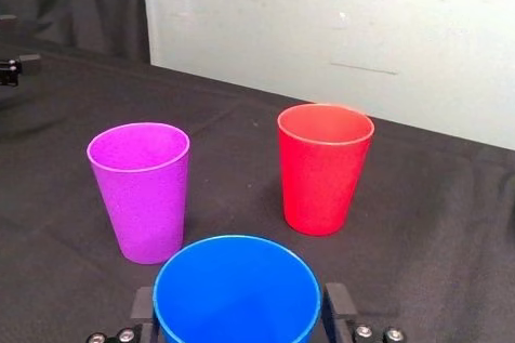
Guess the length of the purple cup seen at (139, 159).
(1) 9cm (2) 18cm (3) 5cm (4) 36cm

(1) 9cm

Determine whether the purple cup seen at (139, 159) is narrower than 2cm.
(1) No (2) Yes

(1) No

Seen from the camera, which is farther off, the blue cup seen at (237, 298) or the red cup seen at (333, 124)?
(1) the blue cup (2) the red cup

(2) the red cup

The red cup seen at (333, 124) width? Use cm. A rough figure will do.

5cm

